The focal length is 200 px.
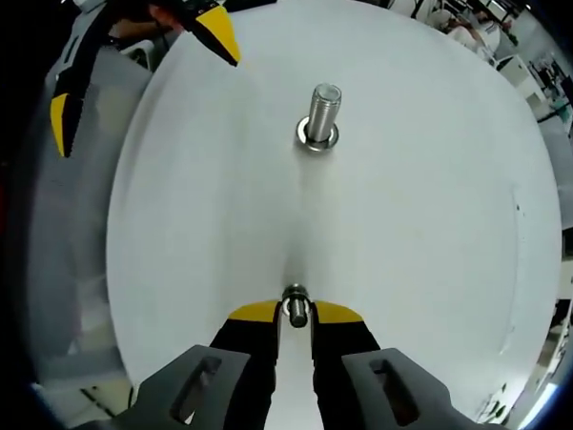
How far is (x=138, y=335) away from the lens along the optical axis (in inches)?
5.69

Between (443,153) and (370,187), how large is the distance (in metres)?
0.117

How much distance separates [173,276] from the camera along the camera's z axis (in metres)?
0.155

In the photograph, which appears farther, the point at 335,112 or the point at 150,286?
the point at 150,286

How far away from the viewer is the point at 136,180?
0.171 meters

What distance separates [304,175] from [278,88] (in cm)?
10.5

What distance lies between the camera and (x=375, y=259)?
6.13 inches

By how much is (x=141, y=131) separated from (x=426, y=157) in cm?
32.5

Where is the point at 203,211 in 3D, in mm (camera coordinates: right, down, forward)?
(-71, -3, 164)

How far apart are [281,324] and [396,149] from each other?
0.192 meters

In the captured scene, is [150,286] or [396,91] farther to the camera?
[396,91]

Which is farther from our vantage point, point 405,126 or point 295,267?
point 405,126

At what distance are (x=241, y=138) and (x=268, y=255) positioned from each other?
0.349 feet

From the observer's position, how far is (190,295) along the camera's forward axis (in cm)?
15.2

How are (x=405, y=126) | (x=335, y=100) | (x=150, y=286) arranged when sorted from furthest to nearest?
1. (x=405, y=126)
2. (x=150, y=286)
3. (x=335, y=100)

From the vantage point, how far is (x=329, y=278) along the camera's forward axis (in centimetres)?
15.4

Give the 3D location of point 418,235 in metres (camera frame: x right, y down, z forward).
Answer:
(0.122, 0.019, 0.158)

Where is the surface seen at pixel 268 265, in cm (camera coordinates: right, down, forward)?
(-1.4, 4.0, 15.6)

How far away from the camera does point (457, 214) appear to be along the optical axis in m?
0.161

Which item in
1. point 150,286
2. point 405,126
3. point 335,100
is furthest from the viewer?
point 405,126

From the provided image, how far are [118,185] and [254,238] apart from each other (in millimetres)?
175

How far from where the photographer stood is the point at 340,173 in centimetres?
16.7

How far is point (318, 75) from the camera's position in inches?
7.34
